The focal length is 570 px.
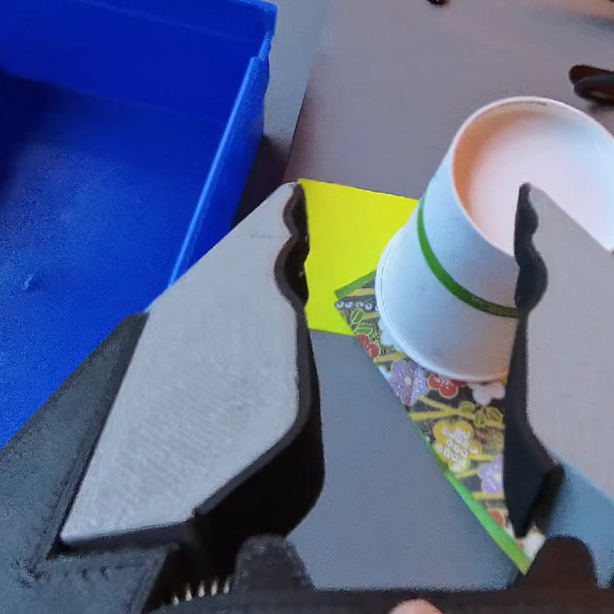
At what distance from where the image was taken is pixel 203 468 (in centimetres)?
7.4

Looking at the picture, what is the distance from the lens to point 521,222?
0.117 meters

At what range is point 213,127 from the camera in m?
0.379

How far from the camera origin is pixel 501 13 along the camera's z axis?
0.324m

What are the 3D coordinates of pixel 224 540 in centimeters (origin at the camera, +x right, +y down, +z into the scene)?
(-0.8, 2.6, 7.1)

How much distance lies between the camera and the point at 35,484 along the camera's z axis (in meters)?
0.076

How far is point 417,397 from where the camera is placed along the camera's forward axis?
25.8 centimetres

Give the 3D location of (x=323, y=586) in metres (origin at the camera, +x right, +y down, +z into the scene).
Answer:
(0.010, 0.107, 0.240)

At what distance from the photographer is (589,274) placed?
94 mm

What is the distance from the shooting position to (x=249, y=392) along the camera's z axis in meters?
0.083

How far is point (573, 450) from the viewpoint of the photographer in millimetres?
68
